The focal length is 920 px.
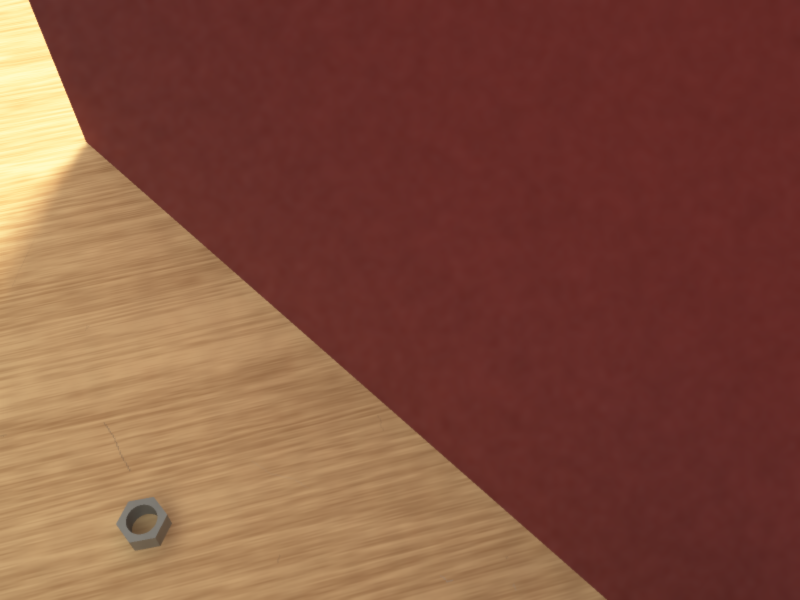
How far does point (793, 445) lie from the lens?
4.63 inches

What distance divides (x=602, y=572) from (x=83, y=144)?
7.57 inches

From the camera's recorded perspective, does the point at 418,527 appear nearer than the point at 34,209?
Yes

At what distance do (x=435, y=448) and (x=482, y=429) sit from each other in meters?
0.029

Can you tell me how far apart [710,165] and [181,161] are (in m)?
0.153

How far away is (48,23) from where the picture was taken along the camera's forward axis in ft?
0.773

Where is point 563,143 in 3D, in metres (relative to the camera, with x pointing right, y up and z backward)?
(0.020, 0.020, -0.115)

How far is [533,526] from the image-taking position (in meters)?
0.199

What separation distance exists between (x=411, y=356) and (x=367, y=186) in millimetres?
45

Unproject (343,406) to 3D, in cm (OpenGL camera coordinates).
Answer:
(-1.4, -2.6, -22.2)

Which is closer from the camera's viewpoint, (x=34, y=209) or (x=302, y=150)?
(x=302, y=150)

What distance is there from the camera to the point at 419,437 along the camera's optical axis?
216mm

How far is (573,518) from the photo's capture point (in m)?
0.181

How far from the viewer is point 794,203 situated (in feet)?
0.309

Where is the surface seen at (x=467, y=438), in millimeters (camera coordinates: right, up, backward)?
(14, -30, -196)

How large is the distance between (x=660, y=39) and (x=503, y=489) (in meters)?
0.125

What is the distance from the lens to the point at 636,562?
17.2 centimetres

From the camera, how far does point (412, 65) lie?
12.9 cm

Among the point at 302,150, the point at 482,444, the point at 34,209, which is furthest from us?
the point at 34,209

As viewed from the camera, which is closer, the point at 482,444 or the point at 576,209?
the point at 576,209

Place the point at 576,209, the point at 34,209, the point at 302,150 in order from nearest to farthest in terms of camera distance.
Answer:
1. the point at 576,209
2. the point at 302,150
3. the point at 34,209

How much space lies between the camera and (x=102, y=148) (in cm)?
26.8

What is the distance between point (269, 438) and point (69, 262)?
80 mm
